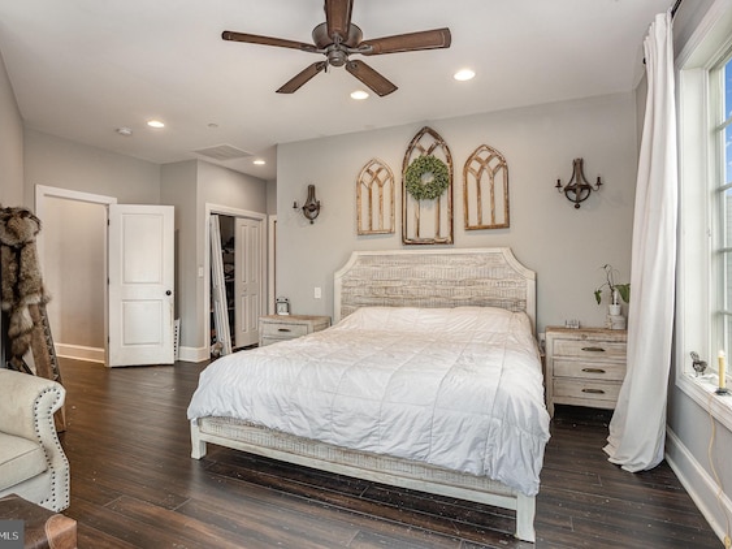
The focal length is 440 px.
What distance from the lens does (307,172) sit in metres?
5.03

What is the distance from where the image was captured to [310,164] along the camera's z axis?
5012 mm

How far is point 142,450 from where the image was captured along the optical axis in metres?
2.82

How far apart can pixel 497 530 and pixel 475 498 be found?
0.52 ft

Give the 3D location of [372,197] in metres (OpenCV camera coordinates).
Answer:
(0.07, -0.82, 4.68)

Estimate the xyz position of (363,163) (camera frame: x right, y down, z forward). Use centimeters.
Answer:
(-3, -120, 474)

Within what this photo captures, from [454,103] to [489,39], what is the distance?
109 cm

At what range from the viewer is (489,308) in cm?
389

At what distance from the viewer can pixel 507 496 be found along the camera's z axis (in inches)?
78.1

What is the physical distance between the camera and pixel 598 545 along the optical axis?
1899 mm

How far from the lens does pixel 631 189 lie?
3.83 metres

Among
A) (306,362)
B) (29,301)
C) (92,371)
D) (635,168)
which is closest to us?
(306,362)

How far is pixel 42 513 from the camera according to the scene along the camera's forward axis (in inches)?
51.2

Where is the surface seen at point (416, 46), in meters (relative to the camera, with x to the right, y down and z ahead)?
(0.27, -1.22, 2.36)

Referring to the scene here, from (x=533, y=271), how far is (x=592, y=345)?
2.90 feet

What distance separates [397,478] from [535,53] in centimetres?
292

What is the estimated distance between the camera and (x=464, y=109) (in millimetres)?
4179

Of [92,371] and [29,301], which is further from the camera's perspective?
[92,371]

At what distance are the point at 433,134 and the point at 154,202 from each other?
391 centimetres

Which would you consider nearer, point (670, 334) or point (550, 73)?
point (670, 334)

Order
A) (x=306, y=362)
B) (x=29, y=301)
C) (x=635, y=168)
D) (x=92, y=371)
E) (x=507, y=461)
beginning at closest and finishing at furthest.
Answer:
(x=507, y=461), (x=306, y=362), (x=29, y=301), (x=635, y=168), (x=92, y=371)

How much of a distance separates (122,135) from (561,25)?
4366 mm
